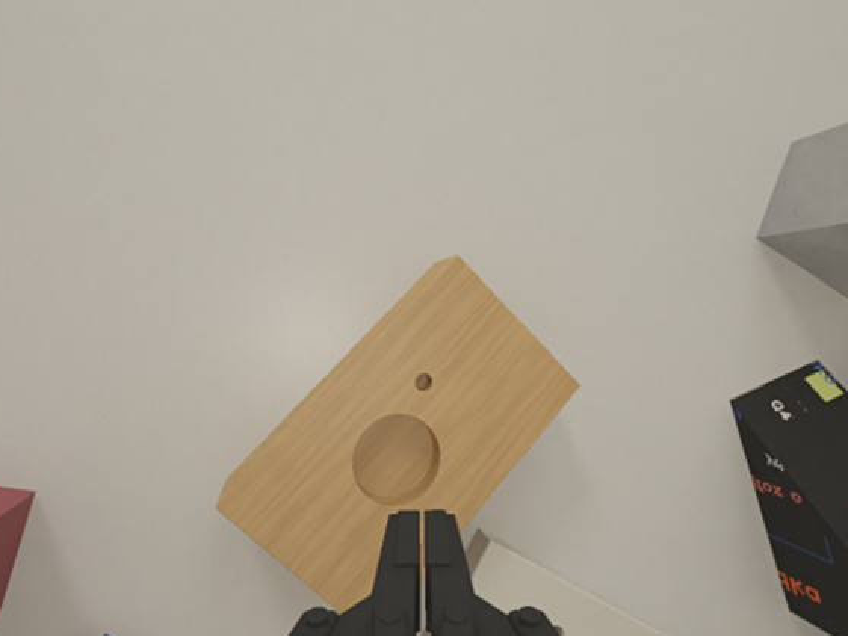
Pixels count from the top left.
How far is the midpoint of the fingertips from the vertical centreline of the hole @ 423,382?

4.3 cm

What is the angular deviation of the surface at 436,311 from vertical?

90 deg

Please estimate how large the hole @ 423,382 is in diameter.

0.7 cm

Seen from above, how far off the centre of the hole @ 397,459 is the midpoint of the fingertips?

1.1 cm

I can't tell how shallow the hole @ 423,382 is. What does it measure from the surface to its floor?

0.8 cm

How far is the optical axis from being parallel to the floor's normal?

16 deg

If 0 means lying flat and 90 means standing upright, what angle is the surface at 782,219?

90 deg

